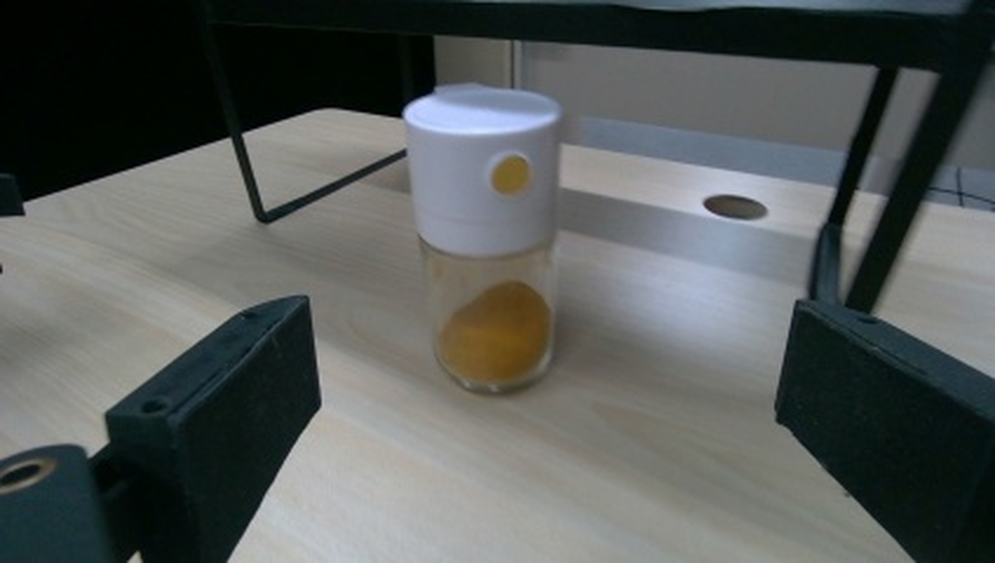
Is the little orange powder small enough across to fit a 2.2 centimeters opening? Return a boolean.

false

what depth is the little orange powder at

23.4 centimeters

